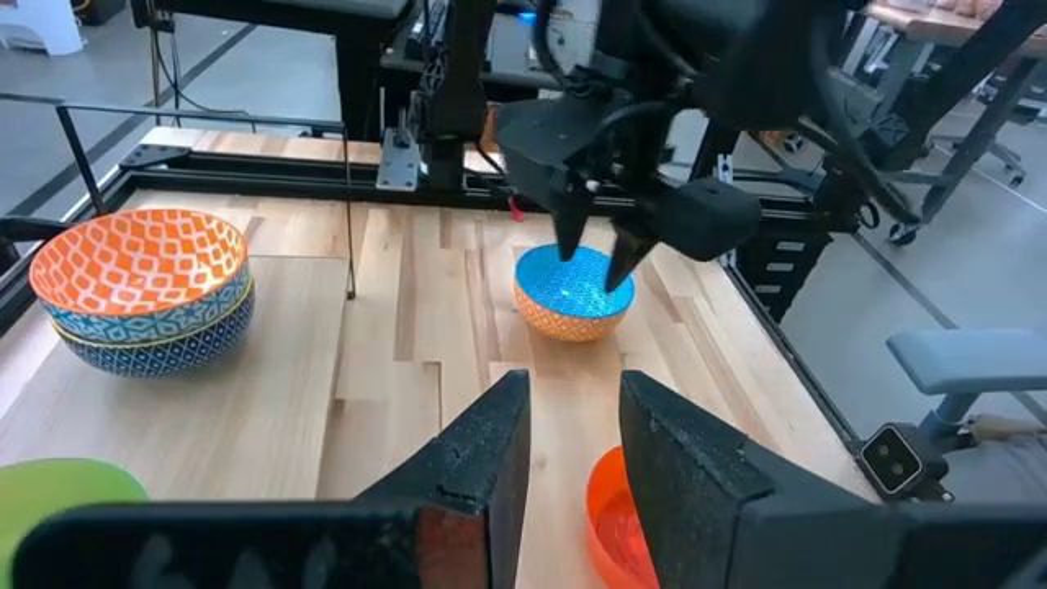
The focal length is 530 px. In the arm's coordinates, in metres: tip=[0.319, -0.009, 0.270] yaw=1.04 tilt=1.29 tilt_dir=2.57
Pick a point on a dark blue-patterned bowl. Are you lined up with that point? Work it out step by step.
Dark blue-patterned bowl: pixel (156, 341)
Where the gripper would land, going straight down: below the picture
Error right in the picture ≈ -0.226 m
Error up in the picture ≈ 0.175 m
Picture right, in the arm's axes = (cos(yaw), sin(yaw)) = (cos(1.04), sin(1.04)) = (0.506, 0.862)
Picture up, in the arm's axes = (-sin(yaw), cos(yaw)) = (-0.862, 0.506)
Move = error right × picture right + error up × picture up = -0.226 × (0.506, 0.862) + 0.175 × (-0.862, 0.506) = (-0.265, -0.106) m
Target = tip + move = (0.319, -0.009) + (-0.265, -0.106) = (0.054, -0.115) m
Distance to move = √((-0.265)² + (-0.106)²) = 0.285 m
Lined up (within 0.02 m)? 0.285 ≥ 0.02, so no
